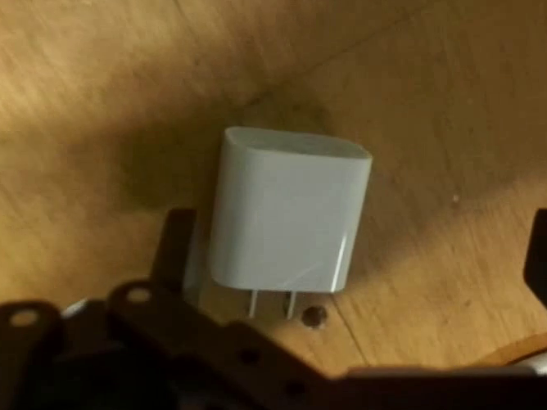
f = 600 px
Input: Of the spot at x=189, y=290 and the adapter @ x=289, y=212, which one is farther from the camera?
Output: adapter @ x=289, y=212
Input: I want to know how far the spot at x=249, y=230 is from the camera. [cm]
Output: 16.3
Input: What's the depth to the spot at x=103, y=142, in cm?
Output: 18.2
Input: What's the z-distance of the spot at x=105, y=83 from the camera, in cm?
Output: 17.6
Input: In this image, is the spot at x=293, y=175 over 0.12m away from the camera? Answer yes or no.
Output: Yes.
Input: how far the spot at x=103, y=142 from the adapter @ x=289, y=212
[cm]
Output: 6.3
